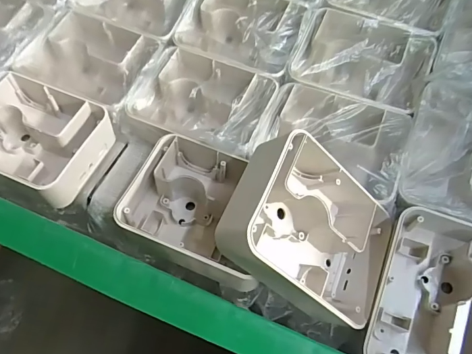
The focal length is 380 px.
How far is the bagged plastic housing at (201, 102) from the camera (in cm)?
37.5
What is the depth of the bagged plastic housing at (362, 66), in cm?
38.8
